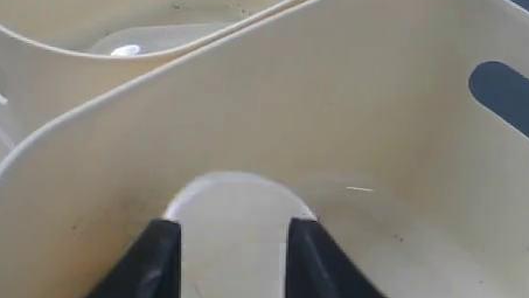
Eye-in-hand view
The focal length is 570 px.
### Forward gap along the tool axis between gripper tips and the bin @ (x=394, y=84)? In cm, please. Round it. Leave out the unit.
18

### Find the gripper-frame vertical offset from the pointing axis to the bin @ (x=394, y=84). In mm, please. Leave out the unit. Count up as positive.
-21

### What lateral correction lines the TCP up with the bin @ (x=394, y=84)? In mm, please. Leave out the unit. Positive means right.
82

